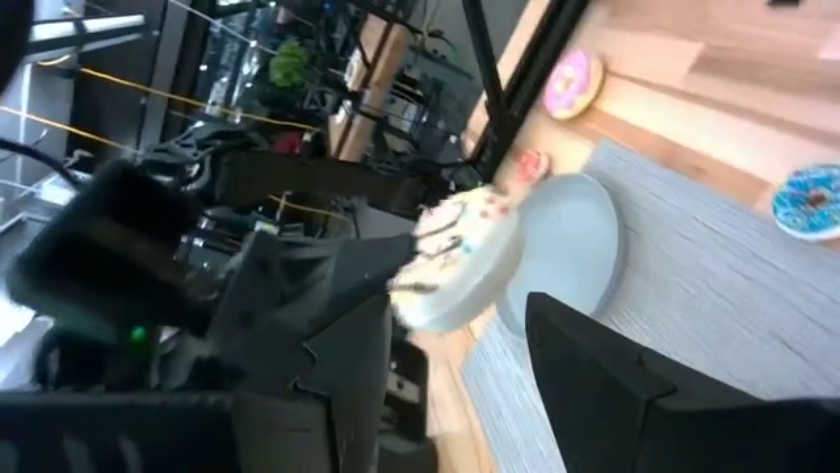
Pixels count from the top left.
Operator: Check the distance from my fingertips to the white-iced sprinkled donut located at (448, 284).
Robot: 0.3 in
